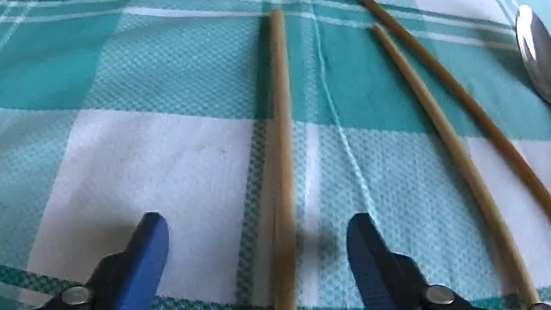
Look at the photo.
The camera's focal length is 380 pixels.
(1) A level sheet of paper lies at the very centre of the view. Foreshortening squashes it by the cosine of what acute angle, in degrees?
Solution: approx. 33 degrees
